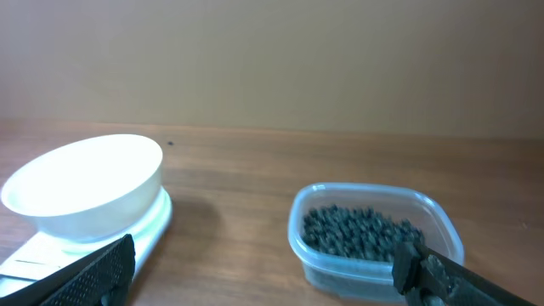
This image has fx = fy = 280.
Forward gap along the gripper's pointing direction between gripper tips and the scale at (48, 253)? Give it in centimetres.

16.8 cm

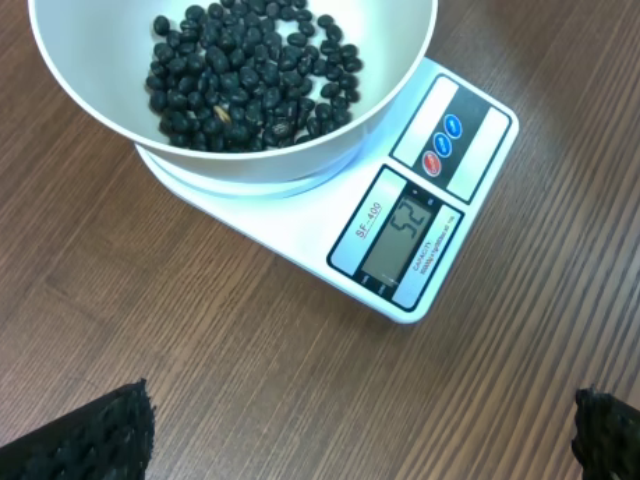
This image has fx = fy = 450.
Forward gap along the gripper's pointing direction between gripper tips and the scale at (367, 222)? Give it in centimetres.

16.4 cm

